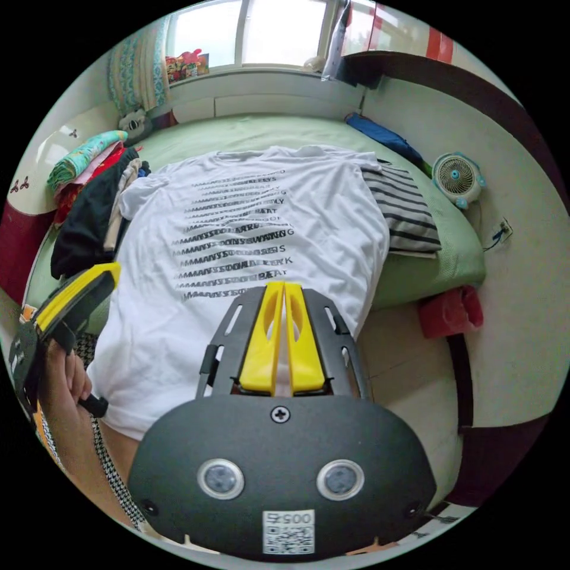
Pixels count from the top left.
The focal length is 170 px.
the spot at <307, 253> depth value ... 26.5 cm.
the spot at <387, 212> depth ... 26.8 cm.
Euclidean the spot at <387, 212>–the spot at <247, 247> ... 27.3 cm.
